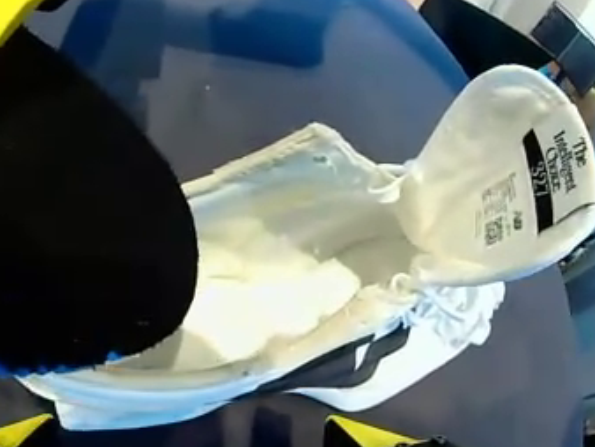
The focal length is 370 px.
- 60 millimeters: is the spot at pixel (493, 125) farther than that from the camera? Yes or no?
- Yes.
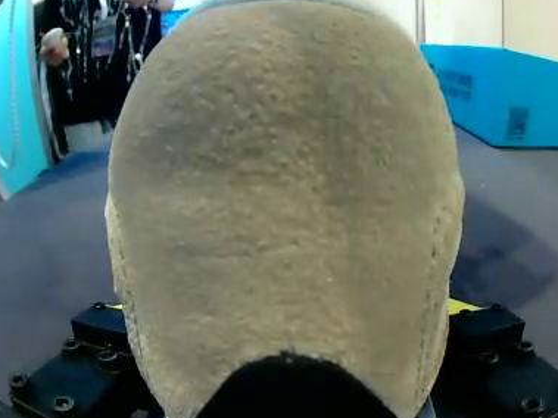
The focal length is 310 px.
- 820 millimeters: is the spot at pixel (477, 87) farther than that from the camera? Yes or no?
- No.
